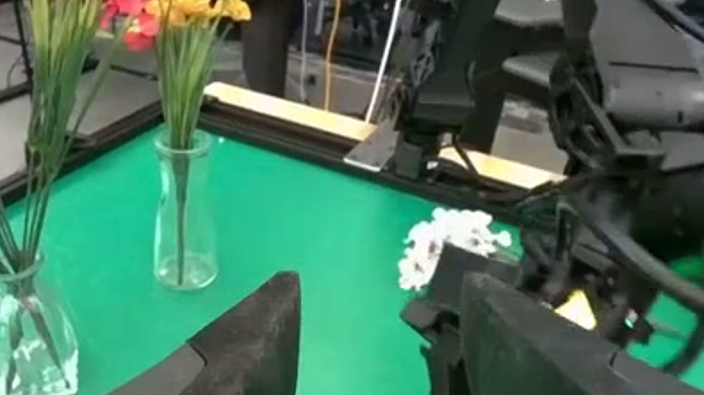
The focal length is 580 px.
(1) Give the 3D distance separating pixel (x=132, y=363) and pixel (x=642, y=29).
Solution: 42.1 centimeters
(2) Give the 3D distance separating pixel (x=246, y=237) and pixel (x=316, y=8).
Solution: 254.2 centimeters
(3) Give the 3D distance separating pixel (x=489, y=52) and pixel (x=182, y=141).
Solution: 73.5 centimeters
(4) Report the depth value at pixel (x=316, y=8).
Solution: 294.0 centimeters
(5) Pixel (x=246, y=237) is how far from the camera?
Solution: 60.8 centimeters
